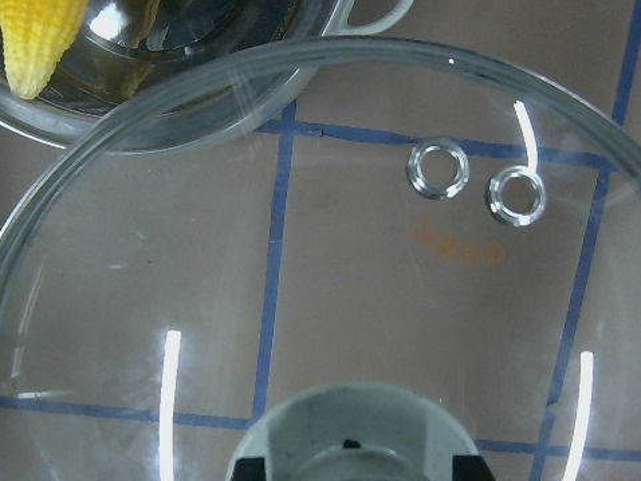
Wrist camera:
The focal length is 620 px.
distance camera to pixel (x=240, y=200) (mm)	435
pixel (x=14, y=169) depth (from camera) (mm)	456
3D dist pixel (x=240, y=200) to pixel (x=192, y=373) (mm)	129
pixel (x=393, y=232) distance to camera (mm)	469
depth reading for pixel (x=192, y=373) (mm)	442
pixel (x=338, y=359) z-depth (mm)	489
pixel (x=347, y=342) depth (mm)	488
